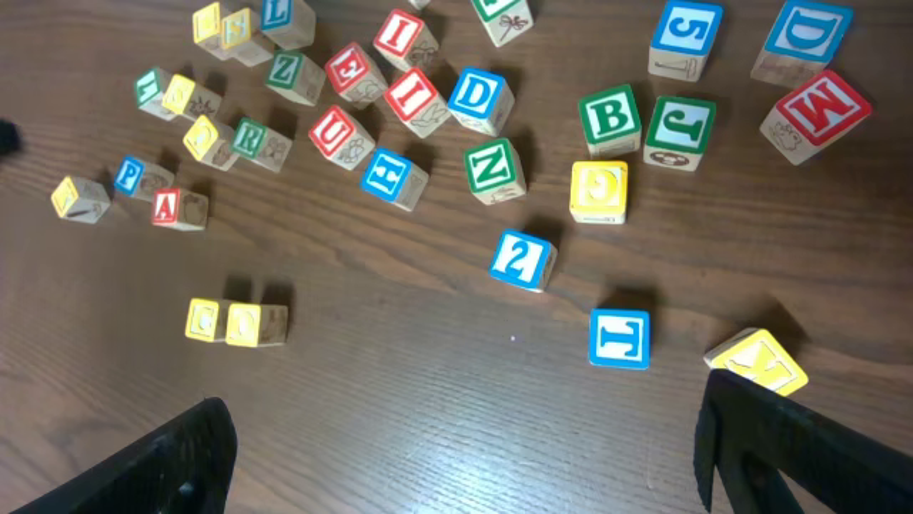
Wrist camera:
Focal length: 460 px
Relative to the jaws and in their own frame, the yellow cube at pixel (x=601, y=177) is 3.3 in right, 0.1 in up and 7.2 in forward.
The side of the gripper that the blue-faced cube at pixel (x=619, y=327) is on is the right.
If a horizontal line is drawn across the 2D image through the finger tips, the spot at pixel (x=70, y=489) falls below it.
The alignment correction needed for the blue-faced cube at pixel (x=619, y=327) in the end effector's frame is 3.5 in right and 2.6 in down.
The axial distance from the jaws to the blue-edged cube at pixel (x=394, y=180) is 8.9 in.
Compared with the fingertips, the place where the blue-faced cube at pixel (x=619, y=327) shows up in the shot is higher.
